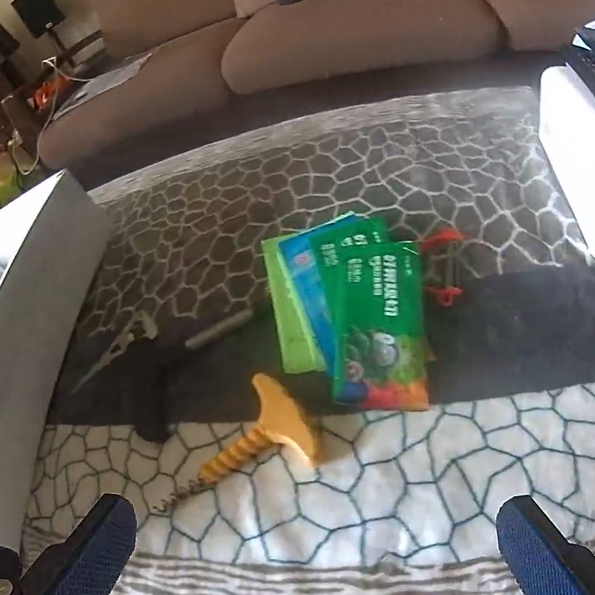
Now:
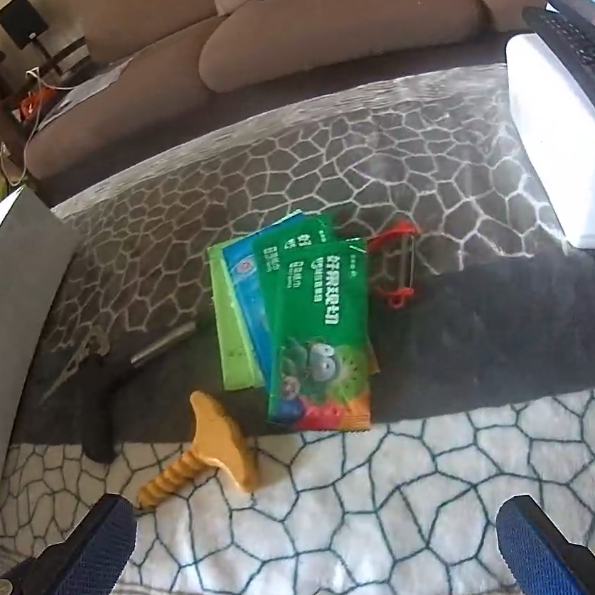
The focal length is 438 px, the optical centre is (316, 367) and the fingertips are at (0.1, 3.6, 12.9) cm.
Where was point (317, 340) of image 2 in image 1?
[378, 330]
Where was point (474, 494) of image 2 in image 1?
[520, 466]
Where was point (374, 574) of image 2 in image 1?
[436, 537]
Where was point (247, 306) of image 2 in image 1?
[306, 297]
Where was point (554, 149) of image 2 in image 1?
[584, 174]
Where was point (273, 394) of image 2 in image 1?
[337, 377]
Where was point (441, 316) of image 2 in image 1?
[484, 314]
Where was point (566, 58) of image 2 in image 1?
out of view
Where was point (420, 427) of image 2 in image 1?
[471, 408]
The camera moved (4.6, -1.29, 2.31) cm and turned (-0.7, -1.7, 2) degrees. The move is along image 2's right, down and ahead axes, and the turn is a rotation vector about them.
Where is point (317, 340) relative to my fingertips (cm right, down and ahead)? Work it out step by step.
Same point in image 1: (378, 330)
Lens distortion: small
With the camera's turn undone = (378, 330) rotated by (0.7, 1.7, -2) degrees = (390, 322)
Disparity in x = 390 - 317 = 73 px
Pixels from centre = 390 - 316 = 74 px
Depth = (focal length · move right - pixels from centre · move ahead) / disparity = (438 · 4.6 - 74 · 2.31) / 73 = (2014.8 - 170.94) / 73 = 1843.86 / 73 = 25.3 cm
Right of the camera = (x - centre x) · depth / focal length = (317 - 316) · 25.3 / 438 = 0.1 cm
Down from the camera = (y - centre y) · depth / focal length = (340 - 367) · 25.3 / 438 = -1.6 cm
From the fingertips = (right, down, depth) - fingertips = (0.1, -1.6, 25.3) - (0.1, 3.6, 12.9) = (0.0, -5.2, 12.4) cm
Between the fingers? no
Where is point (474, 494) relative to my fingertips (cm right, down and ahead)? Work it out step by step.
Same point in image 1: (520, 466)
Lens distortion: too large to triangulate
Depth by eye ≈ 19.7 cm
Right of the camera ≈ 7.7 cm
Down from the camera ≈ 6.2 cm
From the fingertips = (right, down, depth) - fingertips = (7.7, 6.2, 19.7) - (0.1, 3.6, 12.9) = (7.6, 2.6, 6.8) cm
Between the fingers? no
